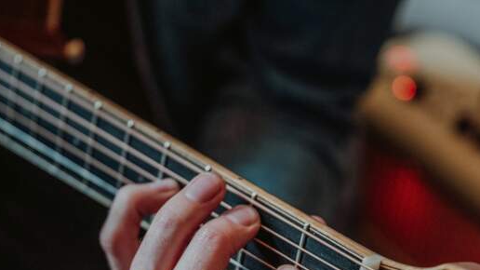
Question: How far off is the fret wire located at (126, 146) from whoever took this picture? A rough figure will do. Say it as you would aloud.
Answer: sixty-nine centimetres

